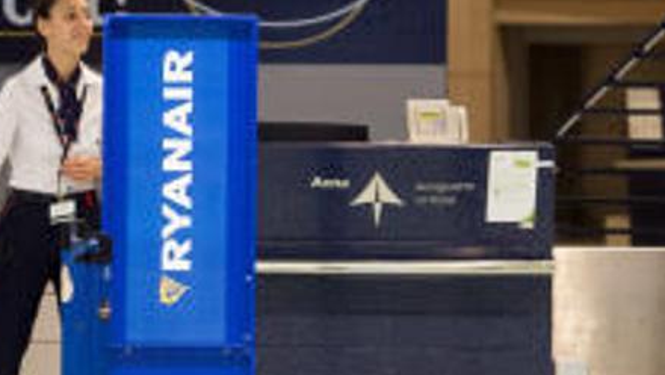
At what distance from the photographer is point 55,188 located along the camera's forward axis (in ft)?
46.4

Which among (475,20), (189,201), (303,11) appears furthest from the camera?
(475,20)

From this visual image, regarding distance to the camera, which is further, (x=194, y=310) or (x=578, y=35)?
(x=578, y=35)

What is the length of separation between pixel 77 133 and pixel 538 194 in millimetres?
1384

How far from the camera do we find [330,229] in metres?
14.5

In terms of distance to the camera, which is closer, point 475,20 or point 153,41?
point 153,41

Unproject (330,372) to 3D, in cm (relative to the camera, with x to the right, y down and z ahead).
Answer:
(-1, 53, 1463)

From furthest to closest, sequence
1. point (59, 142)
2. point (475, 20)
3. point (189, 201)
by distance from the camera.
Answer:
point (475, 20)
point (59, 142)
point (189, 201)

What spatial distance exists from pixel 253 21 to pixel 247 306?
0.62m

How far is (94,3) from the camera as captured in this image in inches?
750

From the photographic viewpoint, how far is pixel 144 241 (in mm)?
10867

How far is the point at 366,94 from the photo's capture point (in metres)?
19.3

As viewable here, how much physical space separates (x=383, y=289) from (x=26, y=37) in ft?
15.6

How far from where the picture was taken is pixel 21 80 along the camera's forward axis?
14.2 metres

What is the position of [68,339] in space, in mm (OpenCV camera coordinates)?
(-569, 328, 11094)

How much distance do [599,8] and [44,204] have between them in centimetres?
1866

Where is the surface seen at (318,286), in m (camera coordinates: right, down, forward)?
(-0.04, 0.28, 14.56)

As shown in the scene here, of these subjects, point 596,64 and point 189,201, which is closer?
point 189,201

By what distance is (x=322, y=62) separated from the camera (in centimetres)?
1923

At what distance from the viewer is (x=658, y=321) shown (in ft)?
54.2

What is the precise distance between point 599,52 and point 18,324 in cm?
1997

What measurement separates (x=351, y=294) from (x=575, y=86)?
1966 centimetres

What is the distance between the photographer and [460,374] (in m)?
14.6
